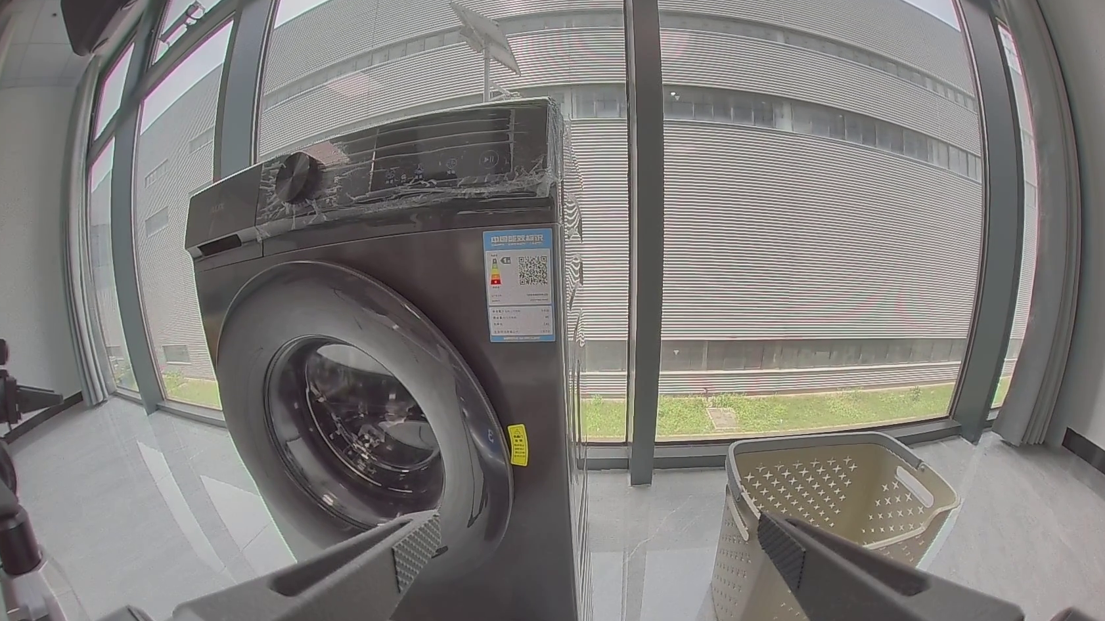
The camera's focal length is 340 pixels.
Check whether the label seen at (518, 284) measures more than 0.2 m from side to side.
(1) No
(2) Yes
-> 1
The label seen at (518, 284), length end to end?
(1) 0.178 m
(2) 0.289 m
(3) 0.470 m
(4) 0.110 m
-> 4
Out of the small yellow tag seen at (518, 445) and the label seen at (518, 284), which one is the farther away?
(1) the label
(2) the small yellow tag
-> 2
